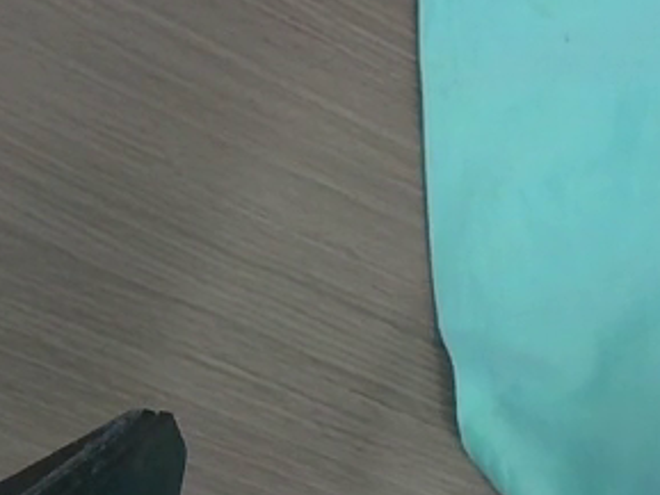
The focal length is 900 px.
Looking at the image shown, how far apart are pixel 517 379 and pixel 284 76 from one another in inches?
6.04

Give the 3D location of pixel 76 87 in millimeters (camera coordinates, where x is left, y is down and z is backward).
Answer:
(95, -60, -362)

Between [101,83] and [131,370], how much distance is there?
0.111 meters

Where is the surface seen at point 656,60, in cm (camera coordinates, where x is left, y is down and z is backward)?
(-14.4, -8.3, -39.0)

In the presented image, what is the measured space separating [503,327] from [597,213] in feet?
0.213

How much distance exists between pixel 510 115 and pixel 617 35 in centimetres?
6.4

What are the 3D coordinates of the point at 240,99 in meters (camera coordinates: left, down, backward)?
(0.034, -0.058, -0.368)

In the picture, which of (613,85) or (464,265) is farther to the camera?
(613,85)

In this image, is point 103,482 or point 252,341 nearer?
point 103,482

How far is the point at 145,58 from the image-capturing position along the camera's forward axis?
0.367 m

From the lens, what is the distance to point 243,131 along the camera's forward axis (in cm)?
36.6

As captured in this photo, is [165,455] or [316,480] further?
[316,480]

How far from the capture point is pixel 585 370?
0.357 m

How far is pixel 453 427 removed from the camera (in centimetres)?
34.9

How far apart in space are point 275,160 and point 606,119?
0.466 feet

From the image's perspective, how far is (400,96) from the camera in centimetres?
37.6

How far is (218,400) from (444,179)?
0.126m

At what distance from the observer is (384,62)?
378 millimetres

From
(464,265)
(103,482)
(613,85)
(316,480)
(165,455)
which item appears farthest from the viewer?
(613,85)

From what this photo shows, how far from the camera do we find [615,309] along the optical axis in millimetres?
364

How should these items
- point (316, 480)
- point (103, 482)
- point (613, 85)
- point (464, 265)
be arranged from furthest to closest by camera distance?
1. point (613, 85)
2. point (464, 265)
3. point (316, 480)
4. point (103, 482)

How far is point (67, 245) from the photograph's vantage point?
349mm

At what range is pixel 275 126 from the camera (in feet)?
1.206
